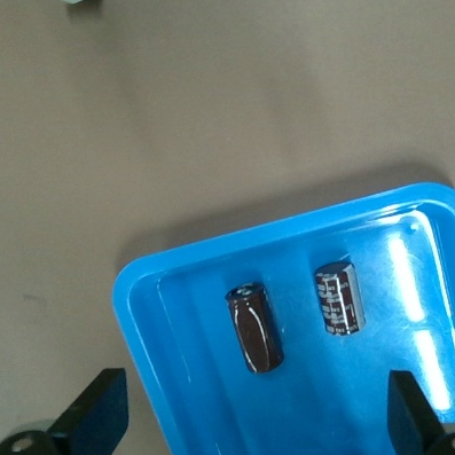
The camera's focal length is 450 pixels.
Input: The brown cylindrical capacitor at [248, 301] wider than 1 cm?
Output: Yes
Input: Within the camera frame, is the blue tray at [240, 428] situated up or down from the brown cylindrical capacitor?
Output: Down
